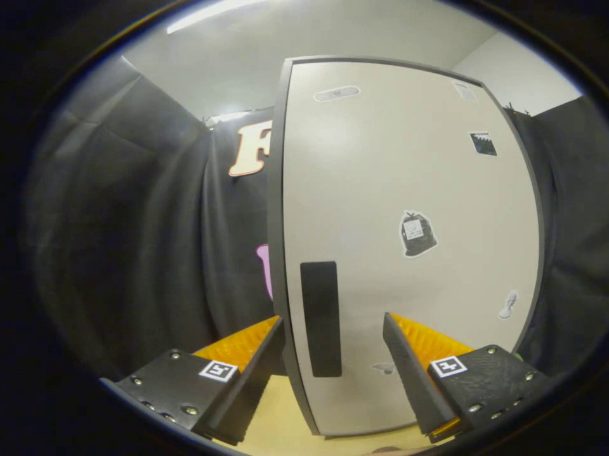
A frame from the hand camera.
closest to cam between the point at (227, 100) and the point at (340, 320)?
the point at (340, 320)
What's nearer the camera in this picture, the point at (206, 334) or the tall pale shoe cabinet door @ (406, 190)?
the tall pale shoe cabinet door @ (406, 190)
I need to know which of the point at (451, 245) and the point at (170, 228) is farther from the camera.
the point at (170, 228)
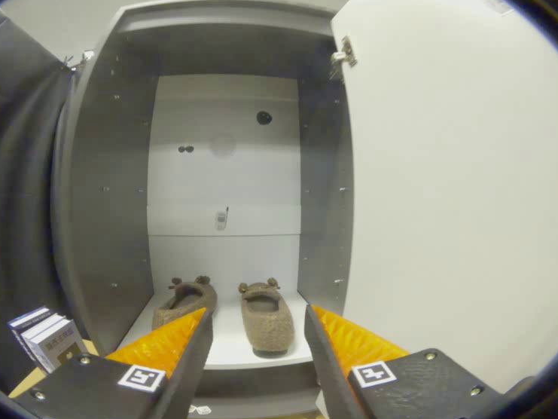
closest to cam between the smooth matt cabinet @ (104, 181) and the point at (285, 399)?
the smooth matt cabinet @ (104, 181)
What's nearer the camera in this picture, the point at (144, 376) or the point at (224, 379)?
the point at (144, 376)
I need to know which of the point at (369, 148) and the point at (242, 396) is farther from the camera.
the point at (242, 396)
